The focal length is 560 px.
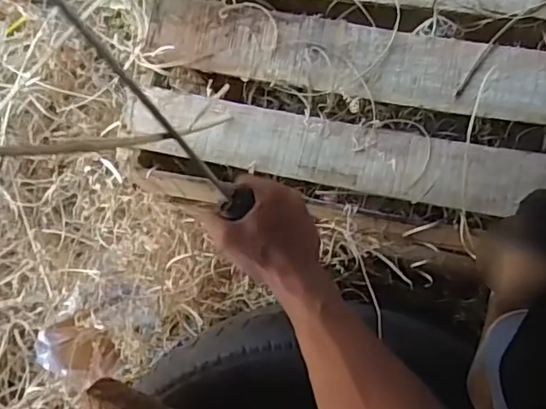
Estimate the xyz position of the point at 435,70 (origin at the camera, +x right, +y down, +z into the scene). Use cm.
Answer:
(18.7, -15.4, 62.3)

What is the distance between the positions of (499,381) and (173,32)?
0.528 meters

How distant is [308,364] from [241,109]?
348 millimetres

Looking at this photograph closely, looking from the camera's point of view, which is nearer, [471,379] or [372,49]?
[471,379]

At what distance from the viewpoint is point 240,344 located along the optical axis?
0.619 metres

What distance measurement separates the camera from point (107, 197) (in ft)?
3.004

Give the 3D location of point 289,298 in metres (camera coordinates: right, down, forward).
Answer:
(0.014, 0.077, 0.458)

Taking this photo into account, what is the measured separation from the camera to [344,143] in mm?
642

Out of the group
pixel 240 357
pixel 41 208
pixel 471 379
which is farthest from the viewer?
pixel 41 208

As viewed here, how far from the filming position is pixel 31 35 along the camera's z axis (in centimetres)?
95.2

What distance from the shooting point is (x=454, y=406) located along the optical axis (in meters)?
0.558

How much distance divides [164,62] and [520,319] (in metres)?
0.491

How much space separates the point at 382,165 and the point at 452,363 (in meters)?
0.225

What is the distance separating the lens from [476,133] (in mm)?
882

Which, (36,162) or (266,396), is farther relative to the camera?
(36,162)

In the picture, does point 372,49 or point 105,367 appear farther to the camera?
point 105,367

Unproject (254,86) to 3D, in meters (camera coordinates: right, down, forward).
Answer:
(-0.029, -0.191, 0.891)

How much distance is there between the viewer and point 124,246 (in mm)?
860

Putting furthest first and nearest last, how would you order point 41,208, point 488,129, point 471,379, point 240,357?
point 41,208, point 488,129, point 240,357, point 471,379

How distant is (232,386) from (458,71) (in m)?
0.432

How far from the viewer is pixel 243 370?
0.608m

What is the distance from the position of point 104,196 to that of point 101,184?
0.065 feet

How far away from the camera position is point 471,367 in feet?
1.823
